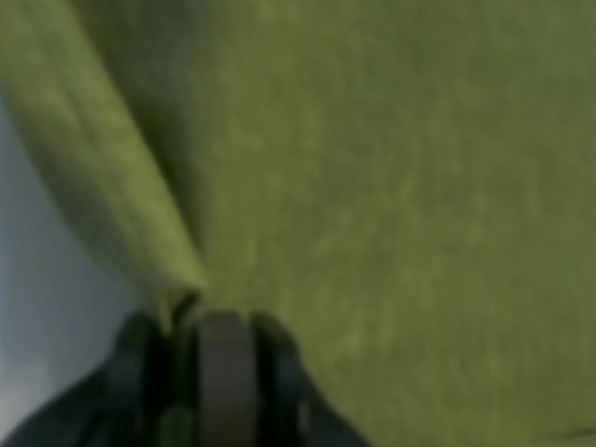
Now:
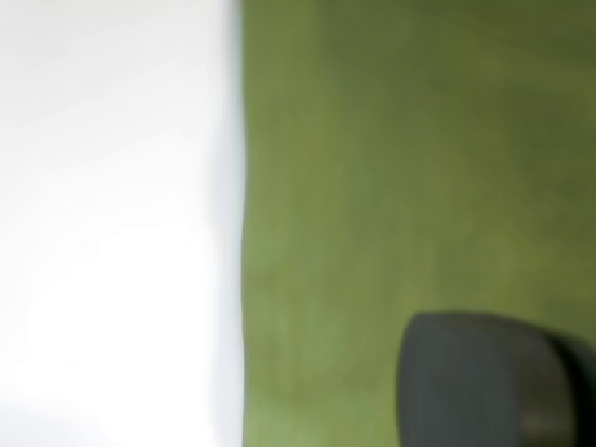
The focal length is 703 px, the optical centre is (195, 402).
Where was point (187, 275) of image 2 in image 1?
out of view
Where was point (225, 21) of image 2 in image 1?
out of view
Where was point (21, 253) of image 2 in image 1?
out of view
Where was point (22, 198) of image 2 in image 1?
out of view
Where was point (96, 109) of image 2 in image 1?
out of view
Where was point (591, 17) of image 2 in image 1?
out of view
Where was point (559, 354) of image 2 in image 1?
on the gripper
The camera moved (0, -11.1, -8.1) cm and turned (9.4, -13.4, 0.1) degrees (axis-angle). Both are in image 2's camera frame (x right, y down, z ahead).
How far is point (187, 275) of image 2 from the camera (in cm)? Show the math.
In image 1: out of view, so can't triangulate
Depth by eye ≈ 20.4 cm
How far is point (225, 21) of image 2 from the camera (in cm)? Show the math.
In image 1: out of view, so can't triangulate
Depth by eye ≈ 21.4 cm
